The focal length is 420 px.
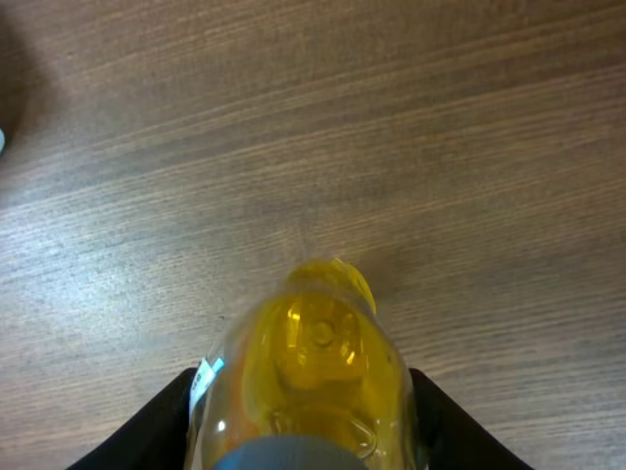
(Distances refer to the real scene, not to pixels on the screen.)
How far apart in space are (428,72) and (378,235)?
0.091 metres

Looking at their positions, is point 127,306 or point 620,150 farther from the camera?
point 127,306

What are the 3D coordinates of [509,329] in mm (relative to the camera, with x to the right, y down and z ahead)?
(103, 50, 224)

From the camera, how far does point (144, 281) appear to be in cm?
24.7

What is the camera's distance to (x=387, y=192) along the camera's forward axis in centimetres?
23.0

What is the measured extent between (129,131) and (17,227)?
95 millimetres

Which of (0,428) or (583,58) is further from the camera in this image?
(0,428)

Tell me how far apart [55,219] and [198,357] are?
0.121 metres

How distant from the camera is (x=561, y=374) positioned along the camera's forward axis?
22.2 cm

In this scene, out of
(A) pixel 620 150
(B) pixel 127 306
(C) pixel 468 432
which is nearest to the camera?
(C) pixel 468 432

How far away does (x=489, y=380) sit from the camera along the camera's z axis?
22.6 cm

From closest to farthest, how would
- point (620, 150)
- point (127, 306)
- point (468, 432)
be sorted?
point (468, 432), point (620, 150), point (127, 306)

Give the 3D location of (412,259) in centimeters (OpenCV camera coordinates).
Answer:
(5.3, 1.3, 22.9)

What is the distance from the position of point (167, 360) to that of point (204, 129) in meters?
0.136

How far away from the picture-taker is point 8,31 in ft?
0.832

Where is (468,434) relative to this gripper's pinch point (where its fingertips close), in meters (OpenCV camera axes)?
(0.026, -0.004, -0.030)

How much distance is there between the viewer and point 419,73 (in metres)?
0.227

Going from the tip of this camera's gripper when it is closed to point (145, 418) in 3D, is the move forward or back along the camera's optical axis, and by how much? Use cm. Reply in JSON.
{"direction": "back", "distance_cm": 2.6}

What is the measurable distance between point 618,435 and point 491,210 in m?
0.132

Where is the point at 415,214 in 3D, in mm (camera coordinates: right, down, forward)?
(55, -11, 228)

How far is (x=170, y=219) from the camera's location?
9.62 inches

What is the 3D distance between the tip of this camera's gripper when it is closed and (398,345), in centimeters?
14.6

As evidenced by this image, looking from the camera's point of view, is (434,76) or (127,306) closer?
(434,76)

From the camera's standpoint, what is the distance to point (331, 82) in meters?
0.232

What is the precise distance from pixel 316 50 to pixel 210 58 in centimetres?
6.1

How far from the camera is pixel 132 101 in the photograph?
0.245m

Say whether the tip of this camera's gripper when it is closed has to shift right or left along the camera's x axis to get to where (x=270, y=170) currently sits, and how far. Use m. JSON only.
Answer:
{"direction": "left", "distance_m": 0.022}
